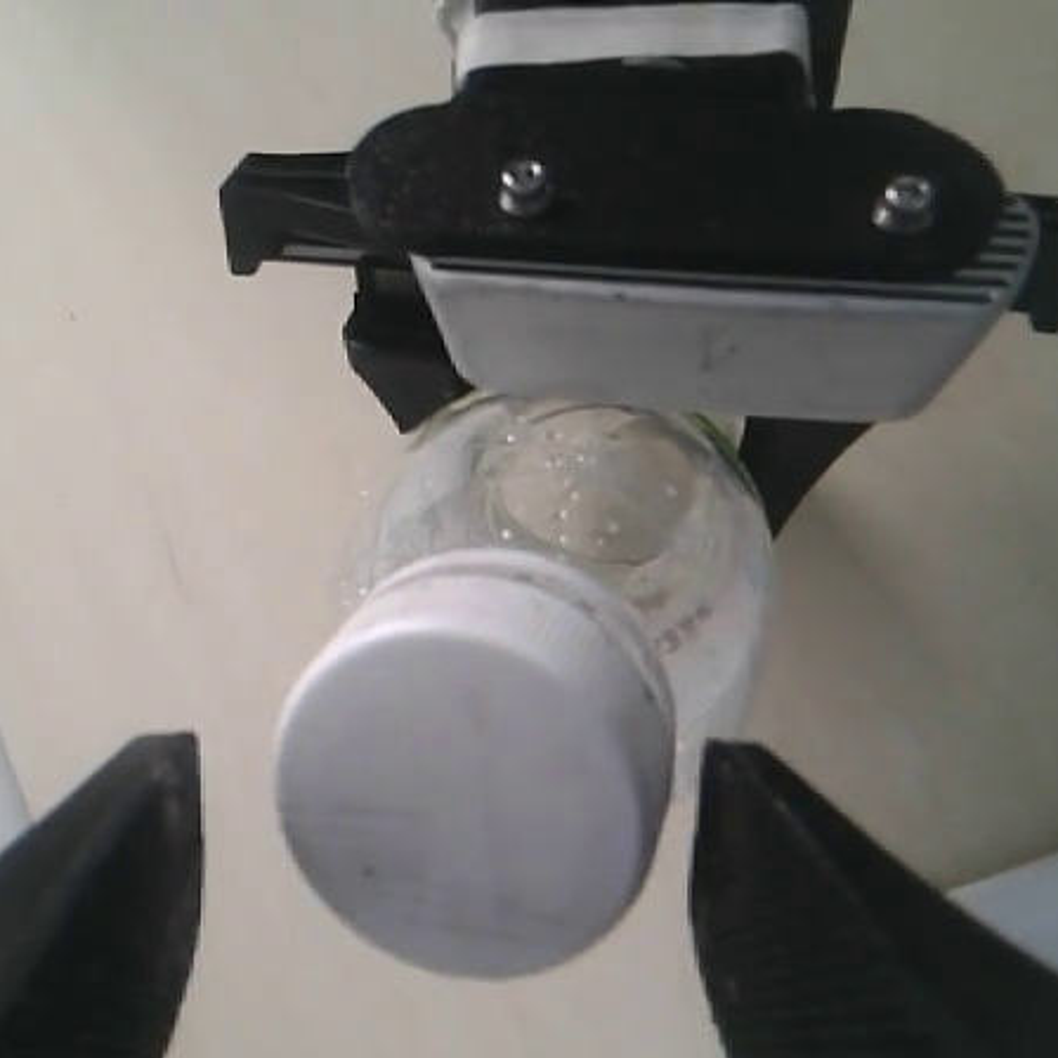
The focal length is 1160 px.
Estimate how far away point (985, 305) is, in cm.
13.3
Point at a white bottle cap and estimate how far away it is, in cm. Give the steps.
Pixel: (480, 733)
Opposite edges: (457, 974), (493, 551)
Size in the image = √((493 − 457)² + (974 − 551)²) = 425 px
Actual size ≈ 4.4 cm
Depth = focal length × actual size ÷ size in the image = 1160 × 4.4 ÷ 425 = 12.0 cm
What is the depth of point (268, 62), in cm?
41.8
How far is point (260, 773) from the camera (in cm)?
43.8
